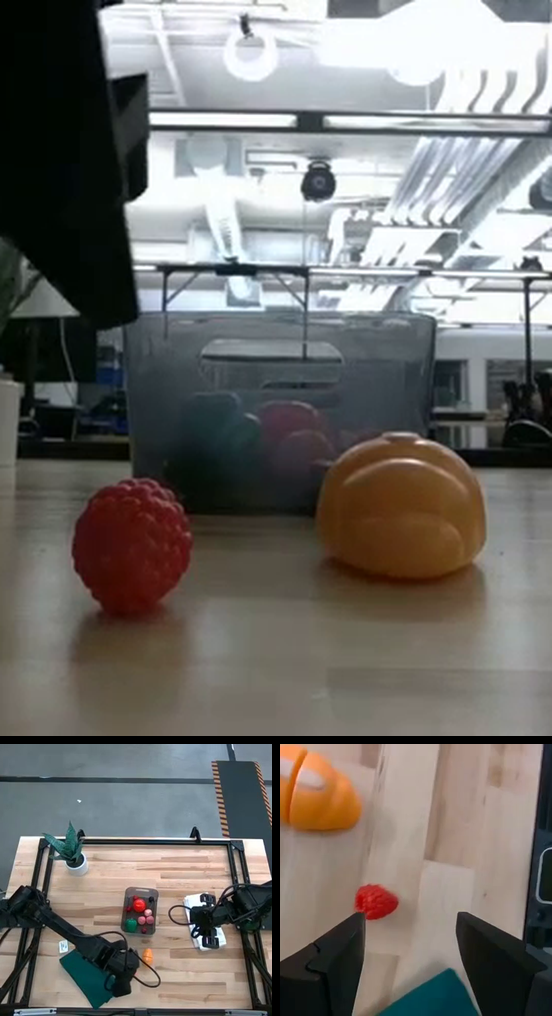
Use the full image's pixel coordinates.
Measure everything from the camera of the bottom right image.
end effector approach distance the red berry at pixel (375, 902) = 0.041 m
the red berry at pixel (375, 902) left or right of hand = left
